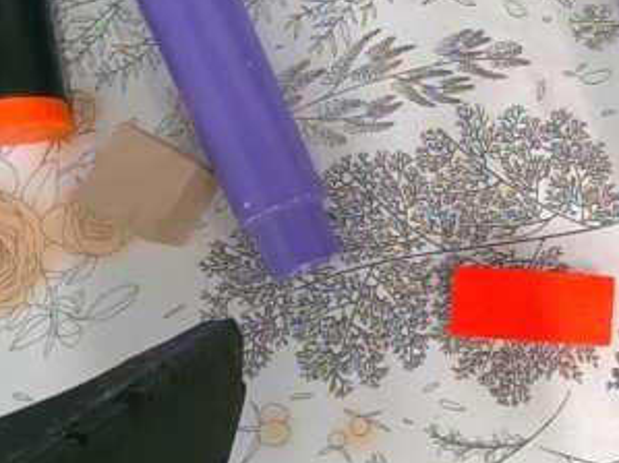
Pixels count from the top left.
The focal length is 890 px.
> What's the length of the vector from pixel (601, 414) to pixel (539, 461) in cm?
2.7
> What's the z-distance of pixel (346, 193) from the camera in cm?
32.5
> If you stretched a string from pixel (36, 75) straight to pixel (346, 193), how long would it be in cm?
11.0
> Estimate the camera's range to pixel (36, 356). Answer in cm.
34.4
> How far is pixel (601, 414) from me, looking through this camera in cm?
29.9
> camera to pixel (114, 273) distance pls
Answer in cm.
34.0
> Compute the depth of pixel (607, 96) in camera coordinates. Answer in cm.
30.8
